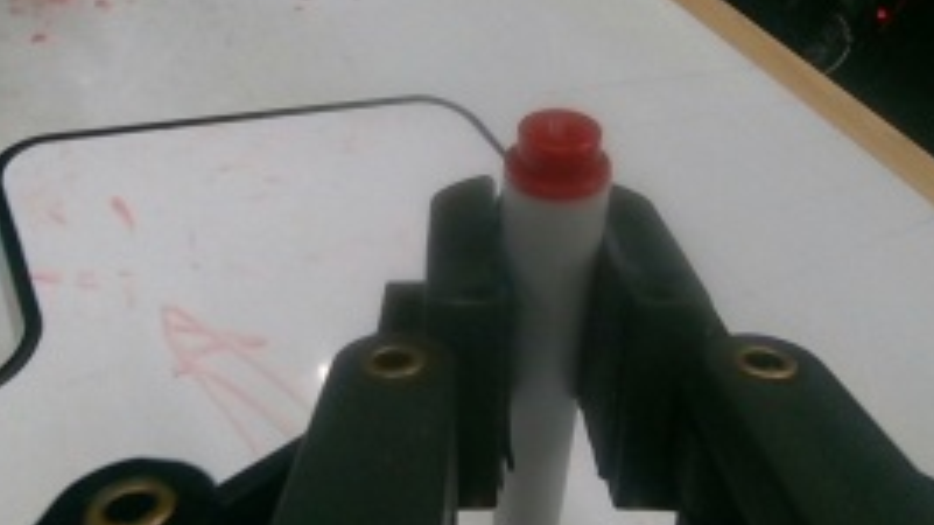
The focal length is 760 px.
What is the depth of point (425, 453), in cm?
6.0
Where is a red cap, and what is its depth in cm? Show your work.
Position in the image: (557, 166)
Edges: (508, 154), (603, 154)
Size in the image = 603 - 508 = 95 px
Real size ≈ 1.0 cm
Depth = focal length × real size / size in the image = 760 × 1.0 / 95 = 8.0 cm
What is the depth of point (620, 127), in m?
0.324
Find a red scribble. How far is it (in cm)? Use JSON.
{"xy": [208, 348], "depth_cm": 18.1}
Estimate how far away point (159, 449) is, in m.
0.160
